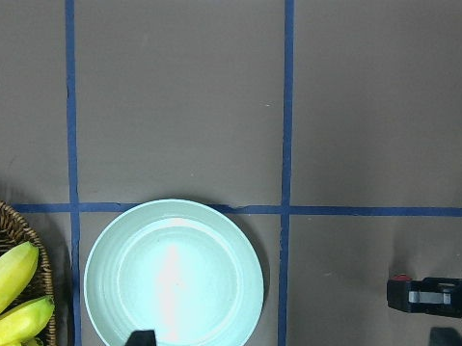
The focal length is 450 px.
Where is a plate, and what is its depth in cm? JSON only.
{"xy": [173, 269], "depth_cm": 51.4}
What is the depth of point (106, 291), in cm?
51.2
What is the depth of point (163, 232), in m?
0.509
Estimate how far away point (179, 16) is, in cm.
49.1
